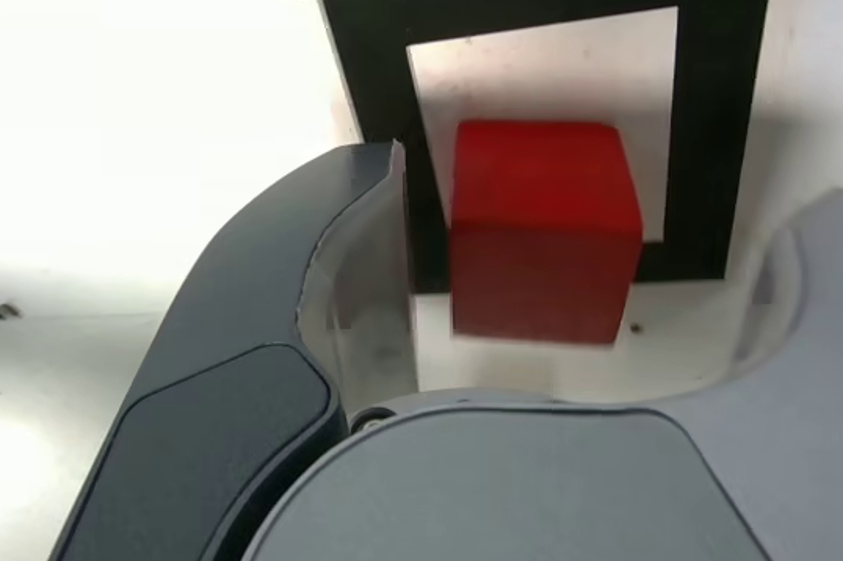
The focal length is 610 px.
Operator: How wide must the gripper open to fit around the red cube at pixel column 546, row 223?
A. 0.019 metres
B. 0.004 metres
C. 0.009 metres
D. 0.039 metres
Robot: D
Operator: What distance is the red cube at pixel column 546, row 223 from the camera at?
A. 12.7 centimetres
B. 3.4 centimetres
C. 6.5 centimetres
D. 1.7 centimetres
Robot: A
